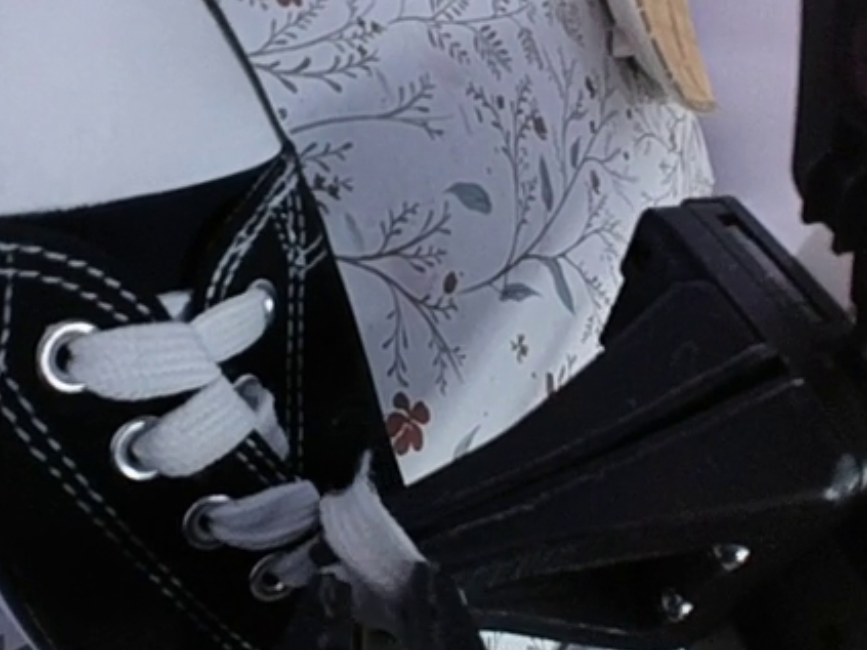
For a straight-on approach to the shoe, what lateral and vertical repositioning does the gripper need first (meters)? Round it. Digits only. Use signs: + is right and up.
[-0.03, +0.04]

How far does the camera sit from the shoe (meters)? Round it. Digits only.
0.08

